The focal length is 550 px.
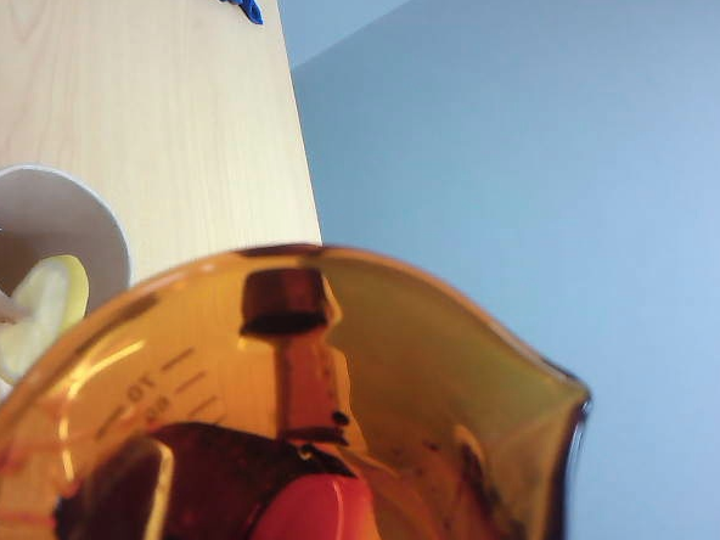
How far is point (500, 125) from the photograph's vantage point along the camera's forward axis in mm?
1806

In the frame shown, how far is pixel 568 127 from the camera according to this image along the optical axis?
167.9 centimetres

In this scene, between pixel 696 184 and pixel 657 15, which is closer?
pixel 696 184

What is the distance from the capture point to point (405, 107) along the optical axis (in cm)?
204.2

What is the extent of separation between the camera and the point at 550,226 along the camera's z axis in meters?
1.622

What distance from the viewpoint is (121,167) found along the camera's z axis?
0.432 m

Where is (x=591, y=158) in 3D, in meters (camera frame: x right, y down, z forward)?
(0.679, -0.326, 1.611)

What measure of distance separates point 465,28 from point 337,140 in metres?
0.622

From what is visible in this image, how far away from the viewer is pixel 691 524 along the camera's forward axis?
1261mm

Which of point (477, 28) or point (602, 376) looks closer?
point (602, 376)

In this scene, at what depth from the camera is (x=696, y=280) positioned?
1.385m

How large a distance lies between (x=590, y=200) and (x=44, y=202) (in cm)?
155.6

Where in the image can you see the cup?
(339, 341)

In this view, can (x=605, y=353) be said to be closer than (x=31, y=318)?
No

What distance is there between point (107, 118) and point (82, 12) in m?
0.098

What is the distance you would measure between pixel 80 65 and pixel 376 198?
159.3 cm

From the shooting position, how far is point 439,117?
1.946 m

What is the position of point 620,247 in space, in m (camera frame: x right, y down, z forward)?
(0.712, -0.061, 1.502)
